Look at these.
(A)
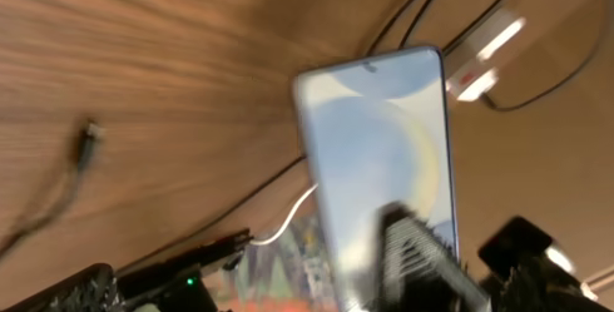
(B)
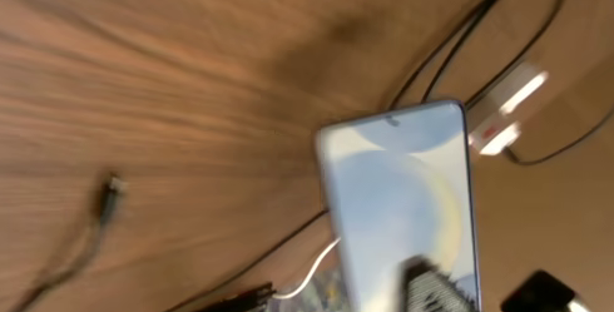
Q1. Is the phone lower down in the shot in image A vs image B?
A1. no

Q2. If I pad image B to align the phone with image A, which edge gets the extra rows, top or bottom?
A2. bottom

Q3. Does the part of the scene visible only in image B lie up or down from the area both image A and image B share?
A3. up

